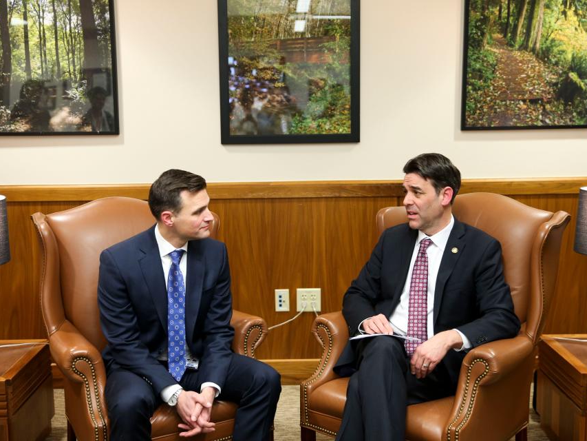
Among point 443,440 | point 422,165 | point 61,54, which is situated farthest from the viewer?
point 61,54

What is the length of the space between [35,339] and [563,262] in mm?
2956

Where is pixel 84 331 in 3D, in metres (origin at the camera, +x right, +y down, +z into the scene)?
(-0.88, 0.47, 2.70)

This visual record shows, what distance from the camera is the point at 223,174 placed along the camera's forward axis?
3565mm

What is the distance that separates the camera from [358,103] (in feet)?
11.5

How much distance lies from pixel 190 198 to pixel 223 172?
3.70 feet

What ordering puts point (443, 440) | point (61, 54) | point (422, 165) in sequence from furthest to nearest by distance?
1. point (61, 54)
2. point (422, 165)
3. point (443, 440)

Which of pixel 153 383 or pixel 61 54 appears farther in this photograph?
pixel 61 54

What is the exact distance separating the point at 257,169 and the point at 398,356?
1486 mm

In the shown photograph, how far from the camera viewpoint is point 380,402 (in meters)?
2.29

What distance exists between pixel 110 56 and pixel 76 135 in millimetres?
464

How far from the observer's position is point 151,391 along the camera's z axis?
2.35 m

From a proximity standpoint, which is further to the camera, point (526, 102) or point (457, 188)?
point (526, 102)

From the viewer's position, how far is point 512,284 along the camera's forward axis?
2.70 meters

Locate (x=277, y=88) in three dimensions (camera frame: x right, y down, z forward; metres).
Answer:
(-0.09, -0.71, 3.48)

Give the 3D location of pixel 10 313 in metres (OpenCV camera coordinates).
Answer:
(-1.58, 0.52, 3.57)

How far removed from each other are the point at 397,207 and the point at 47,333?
1628 mm

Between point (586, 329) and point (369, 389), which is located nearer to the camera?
point (369, 389)

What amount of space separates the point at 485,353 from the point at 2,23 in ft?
9.50

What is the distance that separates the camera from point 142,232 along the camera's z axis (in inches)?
102

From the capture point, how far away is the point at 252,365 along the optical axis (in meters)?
2.49

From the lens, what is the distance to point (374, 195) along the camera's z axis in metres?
3.51

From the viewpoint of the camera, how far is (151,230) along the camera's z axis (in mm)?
2572
